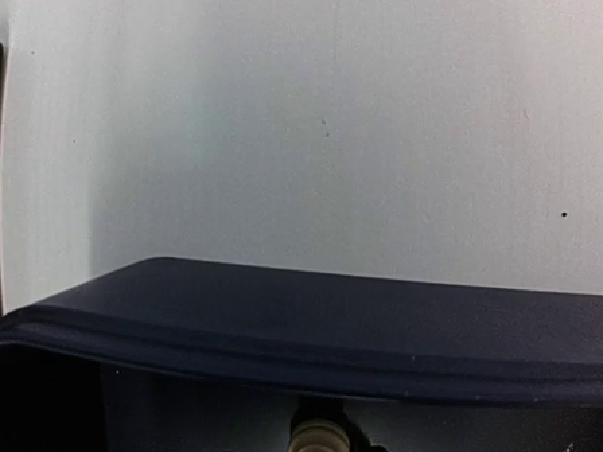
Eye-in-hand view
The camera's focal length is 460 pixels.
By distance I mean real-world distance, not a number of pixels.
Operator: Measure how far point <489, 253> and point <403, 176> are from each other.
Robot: roughly 1.1 inches
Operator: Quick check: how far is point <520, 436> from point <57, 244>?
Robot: That's roughly 5.5 inches.
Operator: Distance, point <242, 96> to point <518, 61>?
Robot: Around 2.8 inches.
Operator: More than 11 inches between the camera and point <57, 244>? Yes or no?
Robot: no
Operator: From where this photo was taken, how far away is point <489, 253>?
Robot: The depth is 4.3 inches.
